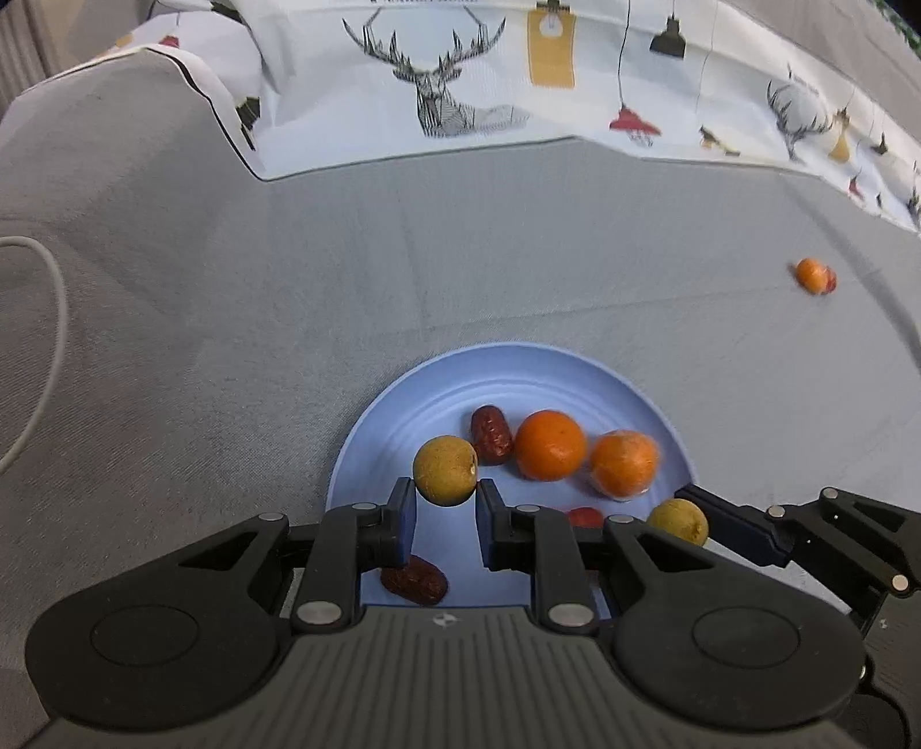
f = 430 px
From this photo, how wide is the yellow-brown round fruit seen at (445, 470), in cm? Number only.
2.2
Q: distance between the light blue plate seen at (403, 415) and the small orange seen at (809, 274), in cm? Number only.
43.6
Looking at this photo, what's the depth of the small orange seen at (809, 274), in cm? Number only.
32.0
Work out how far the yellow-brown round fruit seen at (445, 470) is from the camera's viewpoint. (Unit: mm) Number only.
143
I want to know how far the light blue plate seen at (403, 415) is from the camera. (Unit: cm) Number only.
22.2
